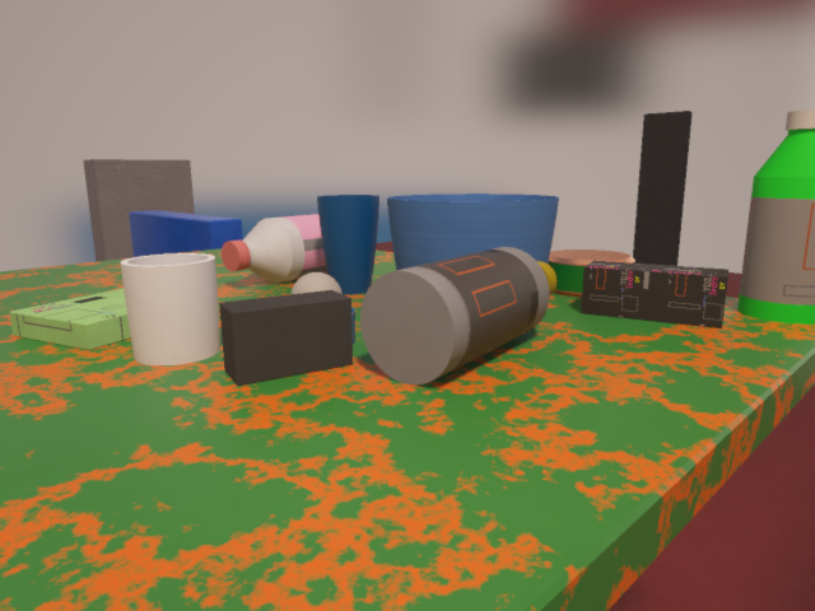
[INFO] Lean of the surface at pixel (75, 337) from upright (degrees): 0°
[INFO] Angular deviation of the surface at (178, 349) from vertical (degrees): 2°
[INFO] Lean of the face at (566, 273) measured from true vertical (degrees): 0°
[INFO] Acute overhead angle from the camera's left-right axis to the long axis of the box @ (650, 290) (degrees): 29°
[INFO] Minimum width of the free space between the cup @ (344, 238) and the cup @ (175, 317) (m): 0.17 m
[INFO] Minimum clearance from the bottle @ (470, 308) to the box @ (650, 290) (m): 0.04 m
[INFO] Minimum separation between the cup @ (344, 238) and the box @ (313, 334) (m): 0.18 m
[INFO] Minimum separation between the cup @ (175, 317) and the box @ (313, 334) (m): 0.03 m
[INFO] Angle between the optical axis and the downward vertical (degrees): 77°
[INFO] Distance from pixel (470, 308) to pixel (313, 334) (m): 0.09 m
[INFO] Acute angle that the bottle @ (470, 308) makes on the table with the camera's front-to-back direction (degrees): 36°
